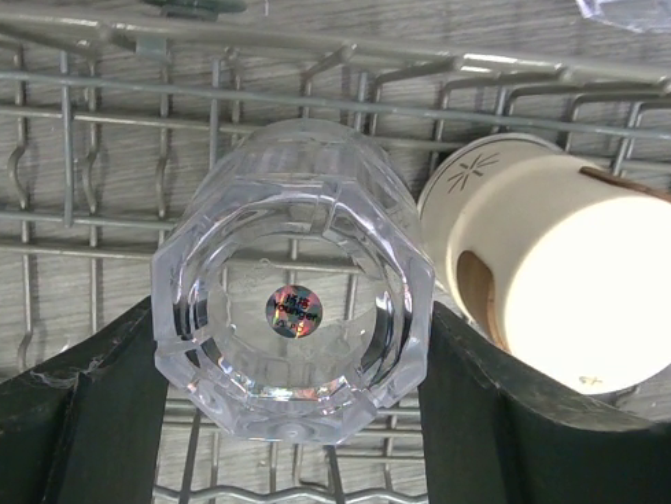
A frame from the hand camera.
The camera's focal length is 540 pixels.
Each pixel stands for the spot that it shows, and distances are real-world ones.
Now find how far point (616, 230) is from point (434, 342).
I get 71 millimetres.
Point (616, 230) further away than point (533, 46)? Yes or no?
no
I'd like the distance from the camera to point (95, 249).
About 227 millimetres.
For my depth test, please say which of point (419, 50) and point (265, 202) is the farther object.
Probably point (419, 50).
